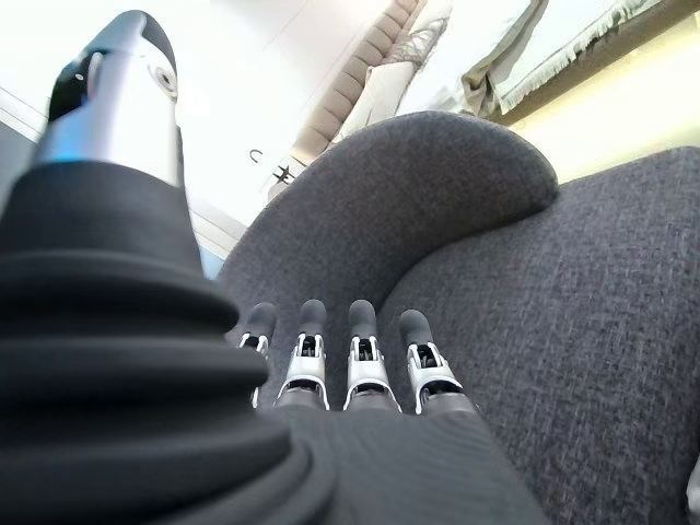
(1) I'd like the distance from the camera to the point at (645, 256). Report lengths in millimeters. Number only.
Solution: 398
(2) How much distance separates the camera from the point at (597, 400)? Report lengths in millimeters. Number only.
Solution: 345
(3) Can you tell me whether the point at (453, 65) or the point at (557, 504) is closer to the camera?
Solution: point at (557, 504)
(4) Is the point at (491, 310) more distant from the camera than 1000 mm? (yes/no)
Solution: no
(5) Which is at less depth: the point at (510, 78) or the point at (235, 83)?
Solution: point at (510, 78)
(6) how far apart the point at (235, 83) and the point at (453, 65)
Report lengths in millimeters. Number only.
Solution: 1271
